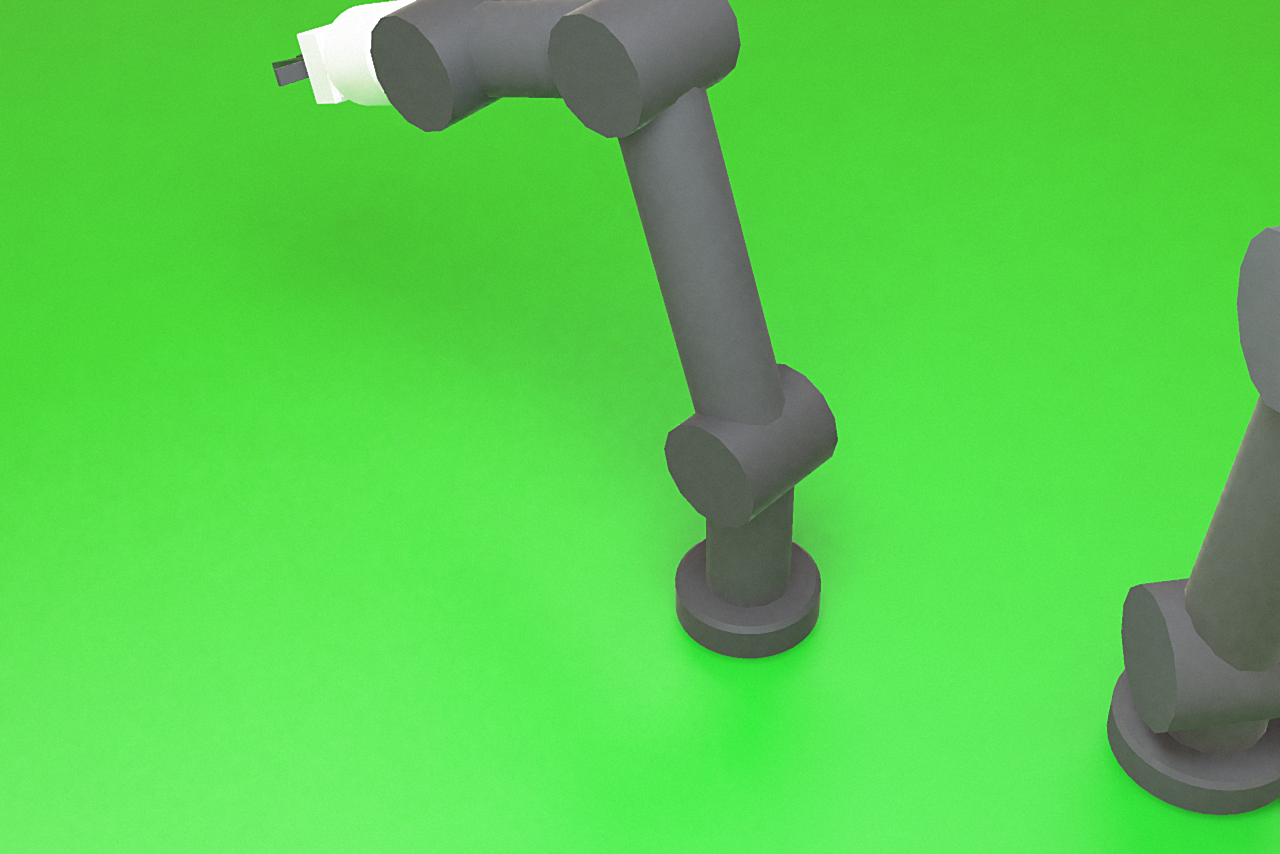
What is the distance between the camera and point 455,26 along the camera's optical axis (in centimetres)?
129.5

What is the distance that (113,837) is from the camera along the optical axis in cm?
135.3

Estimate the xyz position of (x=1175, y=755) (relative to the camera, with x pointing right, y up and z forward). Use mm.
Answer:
(371, -228, 1344)

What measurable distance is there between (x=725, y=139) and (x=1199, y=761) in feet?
2.950

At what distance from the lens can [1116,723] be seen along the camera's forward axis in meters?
1.372

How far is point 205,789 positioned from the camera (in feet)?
4.538

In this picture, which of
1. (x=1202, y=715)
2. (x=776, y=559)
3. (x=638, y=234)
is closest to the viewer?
(x=1202, y=715)

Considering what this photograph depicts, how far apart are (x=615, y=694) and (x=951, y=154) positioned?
2.589 feet

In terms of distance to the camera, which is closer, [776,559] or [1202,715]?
[1202,715]

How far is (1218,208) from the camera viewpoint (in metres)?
1.894

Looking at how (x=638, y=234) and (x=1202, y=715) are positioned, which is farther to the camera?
(x=638, y=234)

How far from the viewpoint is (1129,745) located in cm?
135.7

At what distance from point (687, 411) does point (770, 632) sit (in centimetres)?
29.5

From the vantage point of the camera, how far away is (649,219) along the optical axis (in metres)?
1.289

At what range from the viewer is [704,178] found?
1.270 meters

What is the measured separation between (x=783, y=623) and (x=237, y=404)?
1.809ft

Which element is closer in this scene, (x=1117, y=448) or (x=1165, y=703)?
(x=1165, y=703)

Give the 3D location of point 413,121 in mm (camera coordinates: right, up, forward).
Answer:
(-157, 212, 1344)

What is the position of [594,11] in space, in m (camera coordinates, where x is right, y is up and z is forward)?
(-0.028, 0.260, 1.212)

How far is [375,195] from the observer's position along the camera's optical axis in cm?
194.0

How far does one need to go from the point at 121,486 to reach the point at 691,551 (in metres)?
0.492

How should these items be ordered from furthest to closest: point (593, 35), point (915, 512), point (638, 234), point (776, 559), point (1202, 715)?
point (638, 234)
point (915, 512)
point (776, 559)
point (1202, 715)
point (593, 35)

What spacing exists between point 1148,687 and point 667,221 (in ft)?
1.507
